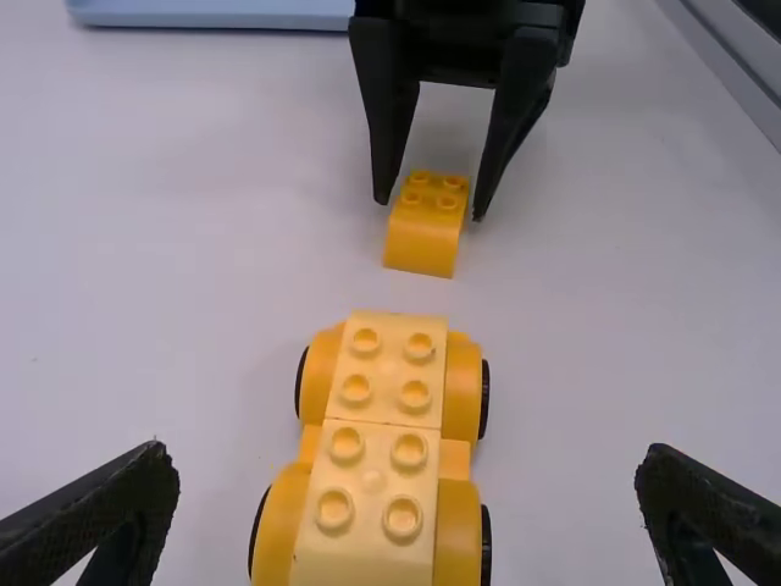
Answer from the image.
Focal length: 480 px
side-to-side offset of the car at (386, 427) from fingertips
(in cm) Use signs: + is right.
-0.4
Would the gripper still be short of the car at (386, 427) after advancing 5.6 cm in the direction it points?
no
